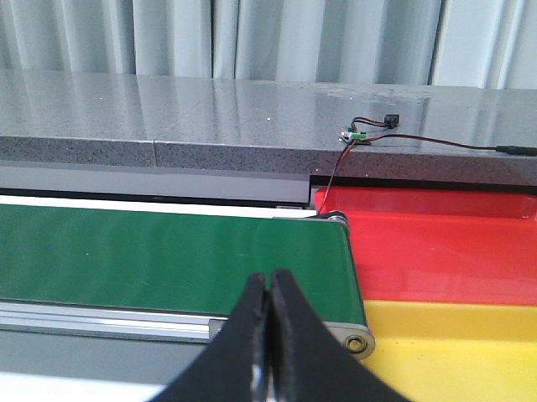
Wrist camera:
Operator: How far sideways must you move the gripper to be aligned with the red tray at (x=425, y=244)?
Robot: right by 193 mm
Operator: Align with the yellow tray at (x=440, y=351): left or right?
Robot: right
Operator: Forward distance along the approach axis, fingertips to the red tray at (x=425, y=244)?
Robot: about 364 mm
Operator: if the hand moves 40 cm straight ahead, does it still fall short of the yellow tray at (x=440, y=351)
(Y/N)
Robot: N
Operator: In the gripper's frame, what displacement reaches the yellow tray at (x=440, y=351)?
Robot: right by 144 mm, down by 181 mm, forward by 187 mm
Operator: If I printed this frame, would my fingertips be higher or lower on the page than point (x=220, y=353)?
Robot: higher
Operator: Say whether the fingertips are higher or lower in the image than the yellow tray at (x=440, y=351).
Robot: higher
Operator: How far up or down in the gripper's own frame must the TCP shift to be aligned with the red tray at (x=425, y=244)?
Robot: down by 173 mm
